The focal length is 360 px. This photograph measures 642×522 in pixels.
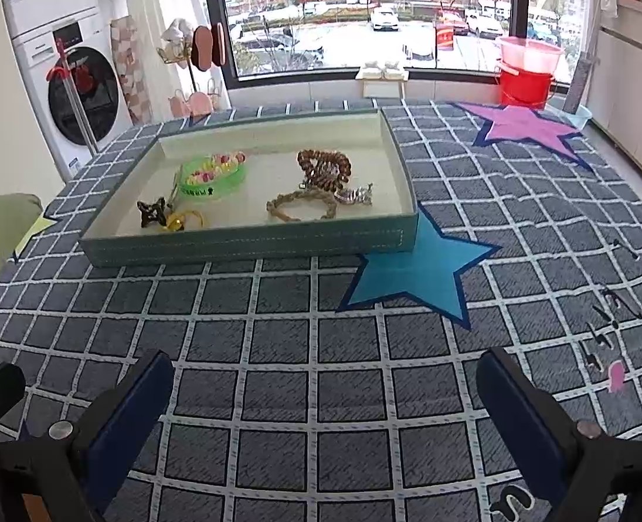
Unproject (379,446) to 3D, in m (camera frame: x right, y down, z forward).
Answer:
(0.031, 0.098, 0.171)

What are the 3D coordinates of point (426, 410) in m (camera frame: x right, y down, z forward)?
(0.058, 0.083, 0.183)

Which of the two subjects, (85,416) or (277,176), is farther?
(277,176)

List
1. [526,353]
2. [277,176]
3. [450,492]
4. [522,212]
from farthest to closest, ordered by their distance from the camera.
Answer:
[277,176] → [522,212] → [526,353] → [450,492]

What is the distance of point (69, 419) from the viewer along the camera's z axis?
184mm

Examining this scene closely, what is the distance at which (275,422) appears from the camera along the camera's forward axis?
18.6 centimetres

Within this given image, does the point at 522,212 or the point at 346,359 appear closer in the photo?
the point at 346,359

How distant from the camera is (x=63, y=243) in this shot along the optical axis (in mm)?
332

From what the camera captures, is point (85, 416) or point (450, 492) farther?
point (450, 492)

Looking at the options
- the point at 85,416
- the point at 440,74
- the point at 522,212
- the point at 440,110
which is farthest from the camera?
the point at 440,74

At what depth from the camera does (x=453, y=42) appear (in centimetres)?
172.2

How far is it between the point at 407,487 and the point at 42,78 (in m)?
1.73

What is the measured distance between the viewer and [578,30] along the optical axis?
55.91 inches

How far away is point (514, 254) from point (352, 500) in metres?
0.21

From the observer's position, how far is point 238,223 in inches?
12.33

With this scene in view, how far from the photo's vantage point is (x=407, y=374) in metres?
0.20

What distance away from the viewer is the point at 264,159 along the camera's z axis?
0.39 m

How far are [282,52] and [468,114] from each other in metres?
1.84

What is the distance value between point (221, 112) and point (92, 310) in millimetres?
386

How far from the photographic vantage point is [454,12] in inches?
62.65

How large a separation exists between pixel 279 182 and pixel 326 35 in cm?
190.7

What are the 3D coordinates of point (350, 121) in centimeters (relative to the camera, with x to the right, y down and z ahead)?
(3.5, -16.5, 40.3)

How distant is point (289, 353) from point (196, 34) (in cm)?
178.2
